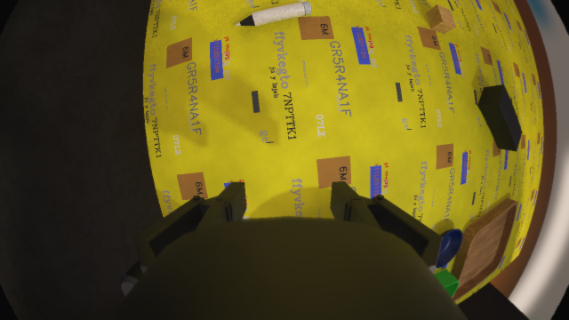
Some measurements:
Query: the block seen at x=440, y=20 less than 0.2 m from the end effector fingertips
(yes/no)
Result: no
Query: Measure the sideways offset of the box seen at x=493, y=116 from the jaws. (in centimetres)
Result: 33.3 to the right
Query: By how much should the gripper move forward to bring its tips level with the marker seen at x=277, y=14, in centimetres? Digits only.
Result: 7.3
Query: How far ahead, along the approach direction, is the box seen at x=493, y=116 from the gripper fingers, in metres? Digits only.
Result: 0.057
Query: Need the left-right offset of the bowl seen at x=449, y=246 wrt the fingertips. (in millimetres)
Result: 282 to the right
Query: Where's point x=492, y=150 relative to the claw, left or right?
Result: right
